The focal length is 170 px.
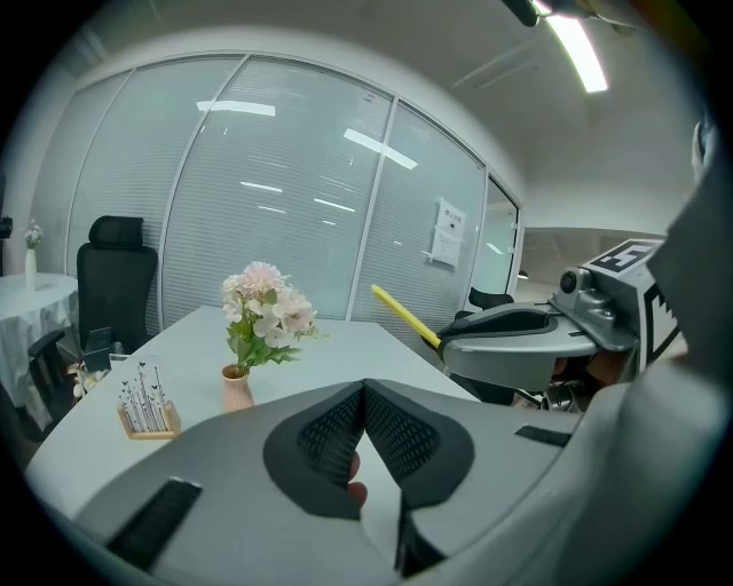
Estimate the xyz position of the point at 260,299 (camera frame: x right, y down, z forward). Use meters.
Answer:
(-0.128, 0.008, 0.189)

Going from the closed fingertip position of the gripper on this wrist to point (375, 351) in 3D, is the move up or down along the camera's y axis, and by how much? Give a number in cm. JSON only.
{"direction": "down", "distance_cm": 19.1}

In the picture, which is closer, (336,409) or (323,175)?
(336,409)

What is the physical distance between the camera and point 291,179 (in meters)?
0.770

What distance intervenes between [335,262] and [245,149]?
31.73 inches

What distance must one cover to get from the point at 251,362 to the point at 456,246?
1505mm

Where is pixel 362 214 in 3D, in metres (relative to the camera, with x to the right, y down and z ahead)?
(-0.026, -0.459, 0.959)

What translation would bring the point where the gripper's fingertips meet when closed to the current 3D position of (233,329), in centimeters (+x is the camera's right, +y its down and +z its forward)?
(-18.2, -0.6, 7.9)

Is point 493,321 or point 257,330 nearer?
point 493,321

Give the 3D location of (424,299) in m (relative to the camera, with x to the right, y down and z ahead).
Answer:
(0.438, 0.050, 1.278)

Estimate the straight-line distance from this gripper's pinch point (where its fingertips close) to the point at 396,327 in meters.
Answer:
1.147

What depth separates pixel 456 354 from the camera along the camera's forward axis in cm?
10.3

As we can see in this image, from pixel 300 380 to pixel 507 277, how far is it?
2.523 m

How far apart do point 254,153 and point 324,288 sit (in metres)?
0.842

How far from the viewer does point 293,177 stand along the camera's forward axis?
0.773 m

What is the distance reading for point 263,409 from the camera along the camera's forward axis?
62 millimetres

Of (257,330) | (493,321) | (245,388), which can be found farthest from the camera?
(245,388)

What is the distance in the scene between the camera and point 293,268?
873 millimetres

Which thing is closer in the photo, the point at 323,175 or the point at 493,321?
the point at 493,321

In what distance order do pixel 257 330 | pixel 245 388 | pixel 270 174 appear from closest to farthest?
1. pixel 257 330
2. pixel 245 388
3. pixel 270 174

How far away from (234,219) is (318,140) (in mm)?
636

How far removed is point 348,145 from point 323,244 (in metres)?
0.625

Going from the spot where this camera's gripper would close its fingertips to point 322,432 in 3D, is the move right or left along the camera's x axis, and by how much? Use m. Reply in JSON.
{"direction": "left", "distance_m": 0.026}

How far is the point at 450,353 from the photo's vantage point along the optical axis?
0.108m

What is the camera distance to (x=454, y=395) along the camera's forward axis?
45.7 cm

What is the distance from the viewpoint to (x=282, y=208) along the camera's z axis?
788mm

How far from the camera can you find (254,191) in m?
0.713
